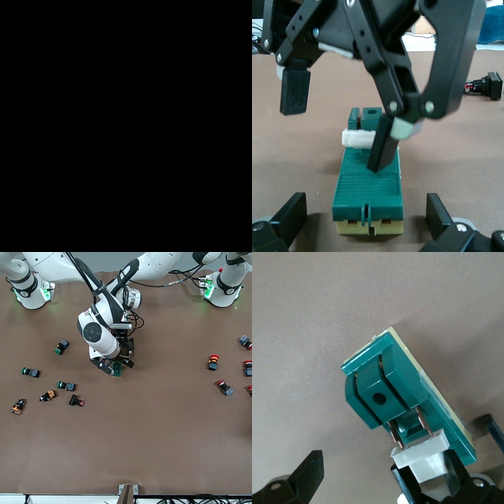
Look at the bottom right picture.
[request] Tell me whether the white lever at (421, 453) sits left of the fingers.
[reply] Nope
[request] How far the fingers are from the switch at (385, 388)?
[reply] 73 millimetres
